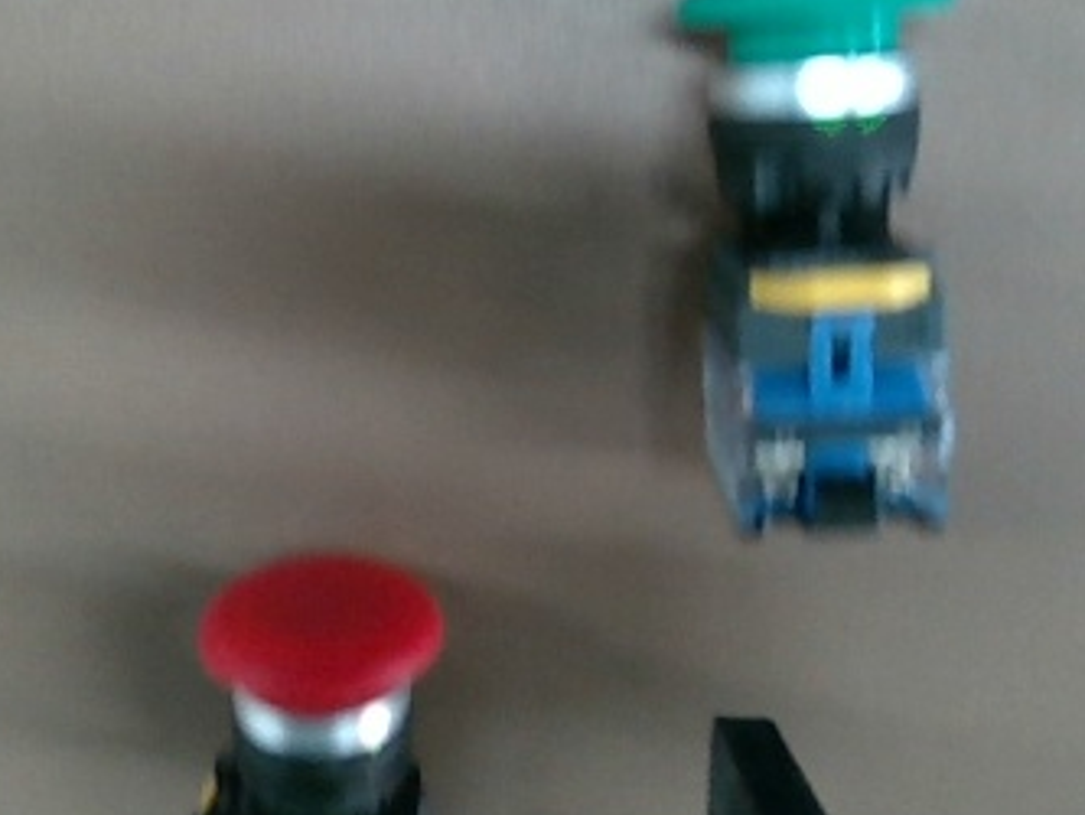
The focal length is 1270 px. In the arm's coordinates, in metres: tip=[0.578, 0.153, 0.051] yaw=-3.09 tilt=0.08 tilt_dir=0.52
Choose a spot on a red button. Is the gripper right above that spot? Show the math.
Red button: pixel (324, 627)
Spot straight below the gripper: (376, 651)
Offset right in the image ≈ -0.009 m
Offset up in the image ≈ 0.001 m
Image right, in the arm's axes = (cos(yaw), sin(yaw)) = (cos(-3.09), sin(-3.09)) = (-0.999, -0.052)
Image up, in the arm's axes = (-sin(yaw), cos(yaw)) = (0.052, -0.999)
Move = offset right × image right + offset up × image up = -0.009 × (-0.999, -0.052) + 0.001 × (0.052, -0.999) = (0.009, -0.001) m
Target = tip + move = (0.578, 0.153) + (0.009, -0.001) = (0.587, 0.152) m
Length of the move = √(0.009² + (-0.001)²) = 0.009 m
Lined up (within 0.02 m)? 0.009 < 0.02, so yes
